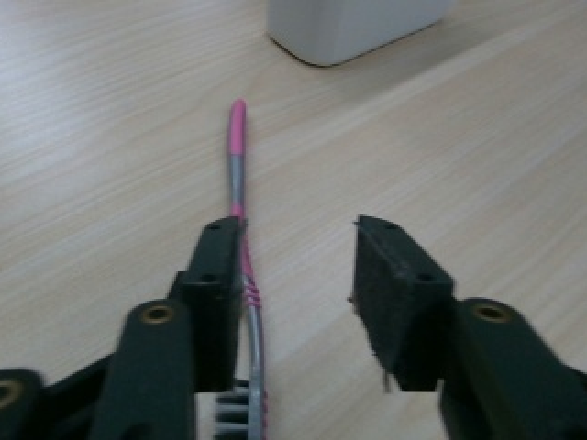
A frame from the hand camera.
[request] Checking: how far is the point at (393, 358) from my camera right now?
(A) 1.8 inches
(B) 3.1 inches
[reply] B
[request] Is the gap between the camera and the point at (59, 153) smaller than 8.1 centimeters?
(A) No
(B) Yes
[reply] A
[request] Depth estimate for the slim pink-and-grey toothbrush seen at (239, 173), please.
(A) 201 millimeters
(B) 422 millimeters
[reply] A
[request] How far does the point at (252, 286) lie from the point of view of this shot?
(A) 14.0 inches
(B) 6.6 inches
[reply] B
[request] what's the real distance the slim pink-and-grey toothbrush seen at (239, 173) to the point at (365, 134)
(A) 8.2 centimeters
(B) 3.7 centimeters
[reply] A
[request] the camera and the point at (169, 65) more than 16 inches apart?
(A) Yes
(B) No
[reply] B
